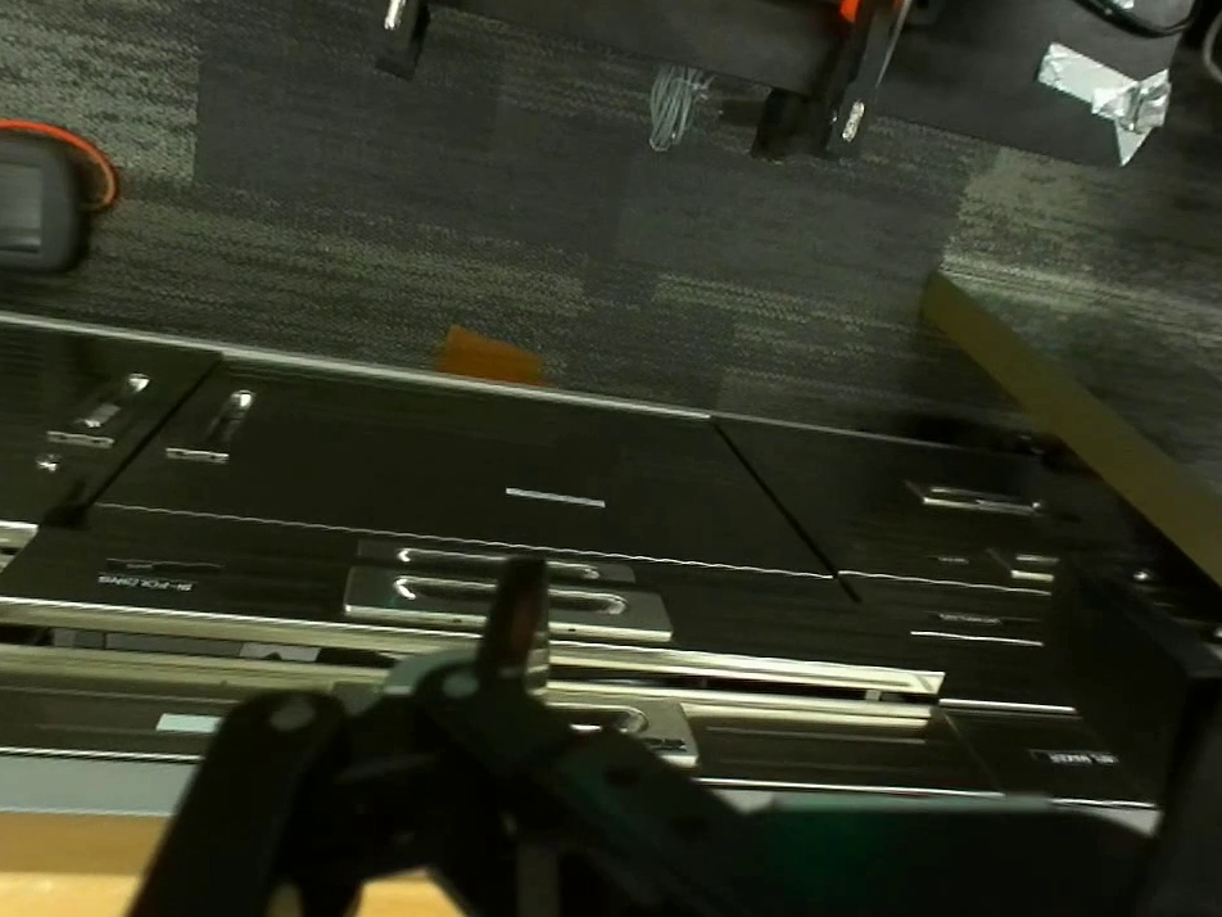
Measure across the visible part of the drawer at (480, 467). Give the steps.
Real span ~ 54.9 cm
Edges: (160, 433), (769, 498)
Span in pixels = sqrt((769 - 160)**2 + (498 - 433)**2) = 612 px
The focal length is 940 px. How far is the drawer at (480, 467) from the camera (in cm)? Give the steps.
Distance = focal length * real span / span in pixels = 940 * 54.9 / 612 = 84.3 cm
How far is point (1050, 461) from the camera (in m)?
1.257
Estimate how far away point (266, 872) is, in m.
0.084
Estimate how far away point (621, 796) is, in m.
0.088
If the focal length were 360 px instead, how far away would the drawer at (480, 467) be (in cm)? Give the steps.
Distance = focal length * real span / span in pixels = 360 * 54.9 / 612 = 32.3 cm
